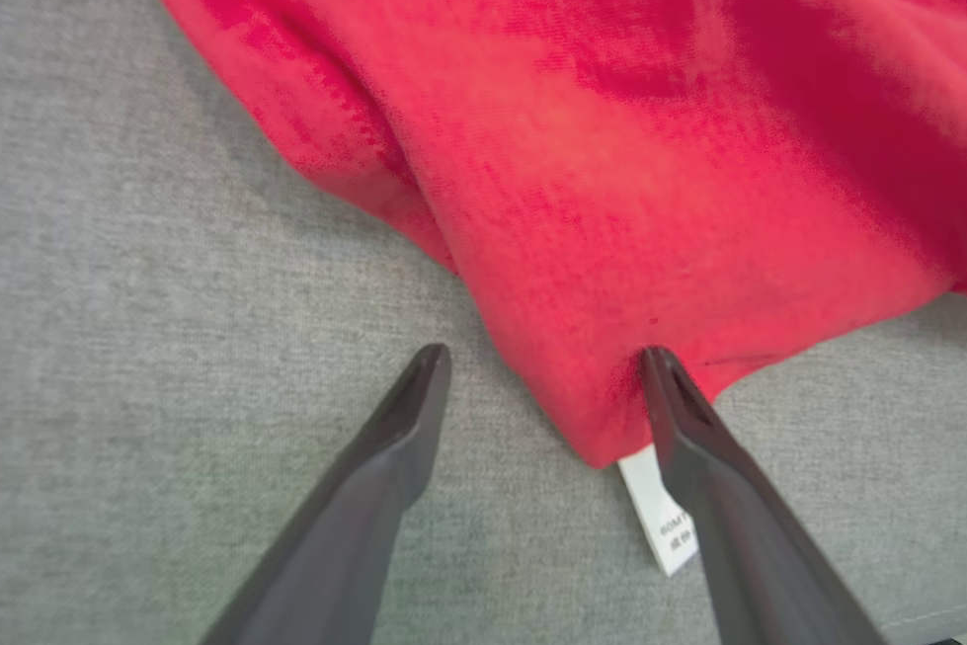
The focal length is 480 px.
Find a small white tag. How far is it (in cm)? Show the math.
Pixel: (665, 520)
Opposite edges: (635, 454), (684, 562)
Apparent size = √((684 − 635)² + (562 − 454)²) = 119 px
Physical size ≈ 2.9 cm
Distance = focal length × physical size / apparent size = 480 × 2.9 / 119 = 11.7 cm
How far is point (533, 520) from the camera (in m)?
0.106
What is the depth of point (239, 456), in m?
0.088
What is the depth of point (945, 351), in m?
0.155
